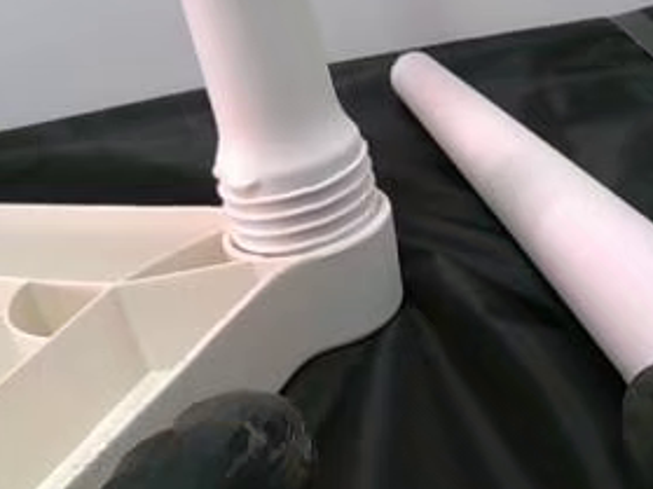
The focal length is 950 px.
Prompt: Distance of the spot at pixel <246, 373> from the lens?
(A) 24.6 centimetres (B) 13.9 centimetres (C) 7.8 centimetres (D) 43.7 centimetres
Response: A

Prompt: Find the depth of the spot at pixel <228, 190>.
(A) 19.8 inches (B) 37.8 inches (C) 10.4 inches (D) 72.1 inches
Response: C

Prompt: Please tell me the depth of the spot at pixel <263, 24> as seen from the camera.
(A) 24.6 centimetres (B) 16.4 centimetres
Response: A

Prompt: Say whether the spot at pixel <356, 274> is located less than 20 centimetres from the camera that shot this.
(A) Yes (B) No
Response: B

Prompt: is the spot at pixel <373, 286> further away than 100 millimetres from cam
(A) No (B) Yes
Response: B

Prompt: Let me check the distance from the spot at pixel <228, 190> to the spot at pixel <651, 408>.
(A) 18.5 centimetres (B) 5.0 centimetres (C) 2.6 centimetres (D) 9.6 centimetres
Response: A

